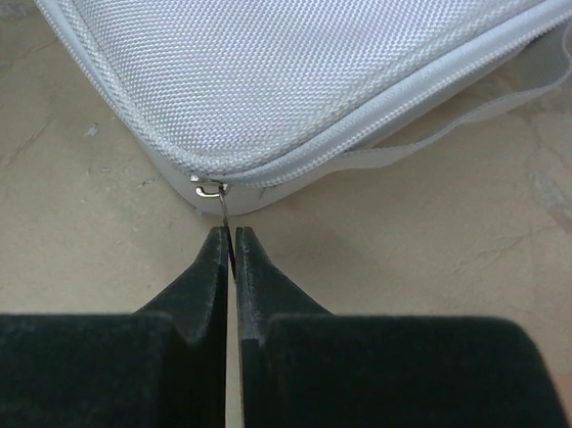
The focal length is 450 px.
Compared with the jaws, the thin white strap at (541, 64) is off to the right.
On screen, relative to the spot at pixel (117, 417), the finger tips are higher.
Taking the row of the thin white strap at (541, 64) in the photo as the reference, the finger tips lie below it.
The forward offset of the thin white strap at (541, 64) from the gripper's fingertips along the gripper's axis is 12.7 cm.
